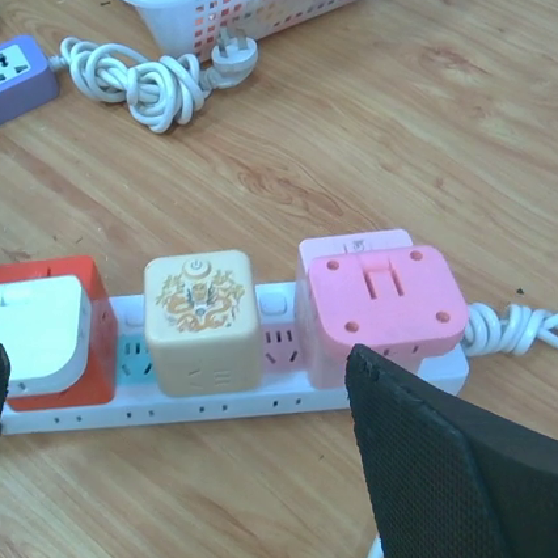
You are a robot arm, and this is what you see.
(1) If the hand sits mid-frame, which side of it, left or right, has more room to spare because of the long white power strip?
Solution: right
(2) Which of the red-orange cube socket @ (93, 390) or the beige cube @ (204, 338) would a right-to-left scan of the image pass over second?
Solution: the red-orange cube socket
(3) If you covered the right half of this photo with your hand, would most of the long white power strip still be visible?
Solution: yes
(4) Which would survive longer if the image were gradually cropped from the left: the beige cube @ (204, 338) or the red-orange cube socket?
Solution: the beige cube
